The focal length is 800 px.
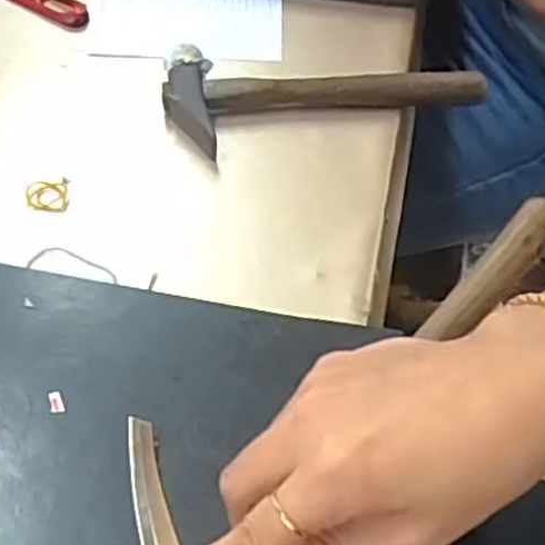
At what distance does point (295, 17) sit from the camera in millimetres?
624

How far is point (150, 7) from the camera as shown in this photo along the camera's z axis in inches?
25.89

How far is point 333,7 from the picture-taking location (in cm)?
63.5

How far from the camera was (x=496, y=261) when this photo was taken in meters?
0.367

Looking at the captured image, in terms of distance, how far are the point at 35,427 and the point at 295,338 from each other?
137 millimetres

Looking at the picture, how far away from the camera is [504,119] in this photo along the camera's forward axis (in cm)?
72.0

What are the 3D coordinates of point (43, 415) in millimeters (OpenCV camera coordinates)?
(-110, 69, 377)

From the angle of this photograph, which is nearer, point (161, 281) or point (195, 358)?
point (195, 358)

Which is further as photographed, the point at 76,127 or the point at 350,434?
the point at 76,127

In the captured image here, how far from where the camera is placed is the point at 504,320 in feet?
1.025

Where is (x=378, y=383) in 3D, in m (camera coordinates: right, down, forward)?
(0.036, 0.039, 0.288)

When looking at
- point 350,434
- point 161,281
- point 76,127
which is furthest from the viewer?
point 76,127

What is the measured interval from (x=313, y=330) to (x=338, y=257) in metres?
0.080

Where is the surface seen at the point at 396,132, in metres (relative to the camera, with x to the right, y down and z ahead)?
(0.082, -0.094, 0.557)

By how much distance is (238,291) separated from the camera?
46.3 centimetres

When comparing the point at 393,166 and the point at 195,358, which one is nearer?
the point at 195,358

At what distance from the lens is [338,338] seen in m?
0.418

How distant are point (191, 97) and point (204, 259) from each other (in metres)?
0.119

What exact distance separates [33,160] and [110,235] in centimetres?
8.5

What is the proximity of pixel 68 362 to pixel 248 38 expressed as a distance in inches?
14.67

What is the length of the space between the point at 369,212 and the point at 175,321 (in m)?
0.159

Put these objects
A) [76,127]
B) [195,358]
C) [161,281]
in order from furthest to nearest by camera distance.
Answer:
1. [76,127]
2. [161,281]
3. [195,358]

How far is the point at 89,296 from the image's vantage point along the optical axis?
41.9 cm
